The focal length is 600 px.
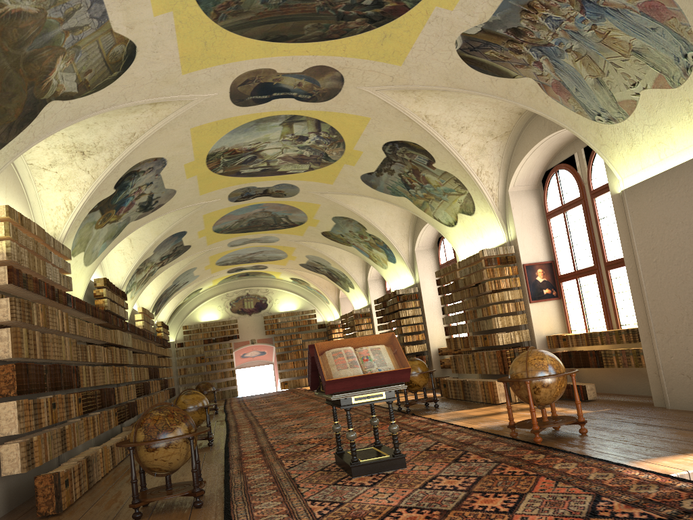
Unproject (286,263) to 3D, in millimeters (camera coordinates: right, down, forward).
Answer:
(-3401, -470, 34077)

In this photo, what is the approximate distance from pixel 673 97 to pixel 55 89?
944 centimetres

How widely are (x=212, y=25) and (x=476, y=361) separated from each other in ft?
35.3

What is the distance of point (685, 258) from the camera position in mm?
9763

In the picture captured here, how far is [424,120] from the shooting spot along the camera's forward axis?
45.9 feet

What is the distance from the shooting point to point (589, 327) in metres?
14.2

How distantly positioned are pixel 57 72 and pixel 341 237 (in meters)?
17.4

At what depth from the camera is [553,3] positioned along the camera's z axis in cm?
919

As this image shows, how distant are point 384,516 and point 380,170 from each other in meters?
12.5

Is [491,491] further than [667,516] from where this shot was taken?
Yes

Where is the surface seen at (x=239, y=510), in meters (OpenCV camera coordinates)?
(-1.33, 2.97, 7.48)

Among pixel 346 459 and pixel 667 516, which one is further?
pixel 346 459

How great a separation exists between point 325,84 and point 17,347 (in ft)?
25.6

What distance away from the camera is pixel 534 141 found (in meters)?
13.9

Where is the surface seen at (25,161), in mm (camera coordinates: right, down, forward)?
(-6477, -2228, 12102)

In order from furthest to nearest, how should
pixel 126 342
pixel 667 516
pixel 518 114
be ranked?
1. pixel 126 342
2. pixel 518 114
3. pixel 667 516

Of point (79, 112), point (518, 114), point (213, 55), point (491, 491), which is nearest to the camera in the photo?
point (491, 491)

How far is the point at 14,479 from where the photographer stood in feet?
33.3

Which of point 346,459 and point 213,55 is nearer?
point 346,459

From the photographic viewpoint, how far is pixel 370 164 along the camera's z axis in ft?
56.5

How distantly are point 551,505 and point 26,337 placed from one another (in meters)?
8.04

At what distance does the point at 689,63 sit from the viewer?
8.70m

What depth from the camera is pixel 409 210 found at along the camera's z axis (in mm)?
19325
